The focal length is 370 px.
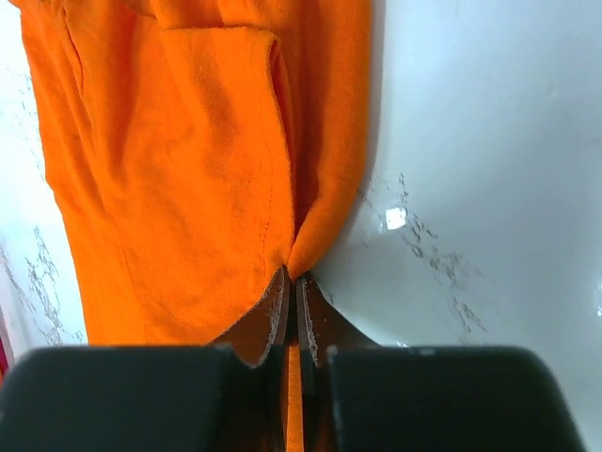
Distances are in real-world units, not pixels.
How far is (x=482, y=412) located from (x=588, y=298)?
0.094 meters

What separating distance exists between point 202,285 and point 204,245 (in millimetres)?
21

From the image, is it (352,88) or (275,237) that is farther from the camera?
(275,237)

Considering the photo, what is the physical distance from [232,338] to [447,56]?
98 millimetres

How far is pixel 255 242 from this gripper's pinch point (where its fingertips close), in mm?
22

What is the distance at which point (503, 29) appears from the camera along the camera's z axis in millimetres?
98

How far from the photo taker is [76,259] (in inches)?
9.74

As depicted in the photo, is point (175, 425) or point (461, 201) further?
point (461, 201)

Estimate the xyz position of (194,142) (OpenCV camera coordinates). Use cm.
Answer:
(-4.6, -3.7, 16.0)

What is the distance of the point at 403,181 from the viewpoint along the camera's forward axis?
122mm

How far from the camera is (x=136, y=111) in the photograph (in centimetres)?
18.6

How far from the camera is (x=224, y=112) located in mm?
148

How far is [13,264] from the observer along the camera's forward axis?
35.3 cm

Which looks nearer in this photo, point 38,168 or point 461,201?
point 461,201

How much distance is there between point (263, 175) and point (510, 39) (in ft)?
0.298

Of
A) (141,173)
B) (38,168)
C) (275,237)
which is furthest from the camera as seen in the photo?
(38,168)

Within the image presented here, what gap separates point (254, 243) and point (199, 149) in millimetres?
47

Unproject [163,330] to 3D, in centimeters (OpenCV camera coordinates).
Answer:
(-7.7, 5.8, 20.6)

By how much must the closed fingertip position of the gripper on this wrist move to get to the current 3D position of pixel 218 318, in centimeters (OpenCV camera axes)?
(-3.7, 2.4, 2.9)

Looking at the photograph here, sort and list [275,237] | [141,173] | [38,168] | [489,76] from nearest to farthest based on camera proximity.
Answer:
[489,76] < [275,237] < [141,173] < [38,168]

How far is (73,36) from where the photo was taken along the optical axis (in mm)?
184

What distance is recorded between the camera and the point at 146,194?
0.190m

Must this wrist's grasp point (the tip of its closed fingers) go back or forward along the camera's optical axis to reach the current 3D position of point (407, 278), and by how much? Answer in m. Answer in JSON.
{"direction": "back", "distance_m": 0.021}

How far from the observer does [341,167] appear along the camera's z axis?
4.95 inches

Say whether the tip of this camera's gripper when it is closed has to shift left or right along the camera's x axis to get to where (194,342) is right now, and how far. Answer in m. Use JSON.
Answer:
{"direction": "left", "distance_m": 0.053}

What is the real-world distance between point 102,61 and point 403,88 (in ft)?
0.487

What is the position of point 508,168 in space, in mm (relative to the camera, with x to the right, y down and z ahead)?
(60, -17, 104)
